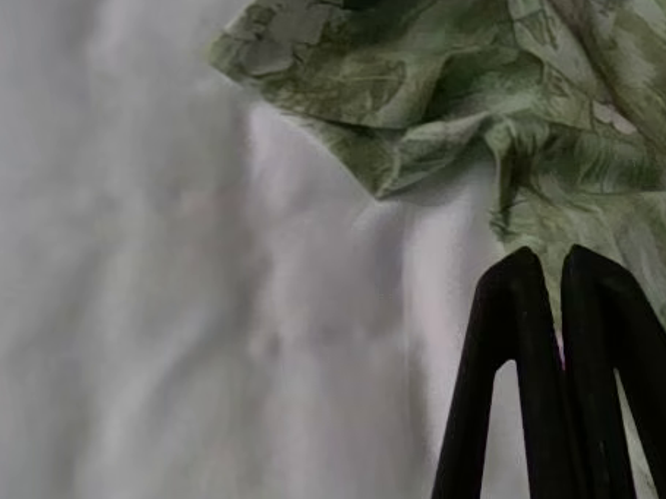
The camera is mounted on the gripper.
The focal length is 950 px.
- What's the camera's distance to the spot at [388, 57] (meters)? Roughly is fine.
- 0.45 m.
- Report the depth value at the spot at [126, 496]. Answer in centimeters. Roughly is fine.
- 35 cm.
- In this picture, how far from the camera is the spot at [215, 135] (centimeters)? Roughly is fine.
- 43 cm.
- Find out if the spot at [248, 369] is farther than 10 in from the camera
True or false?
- True.
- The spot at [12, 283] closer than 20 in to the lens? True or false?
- True.
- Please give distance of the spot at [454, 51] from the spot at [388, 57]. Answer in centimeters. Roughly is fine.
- 3 cm.
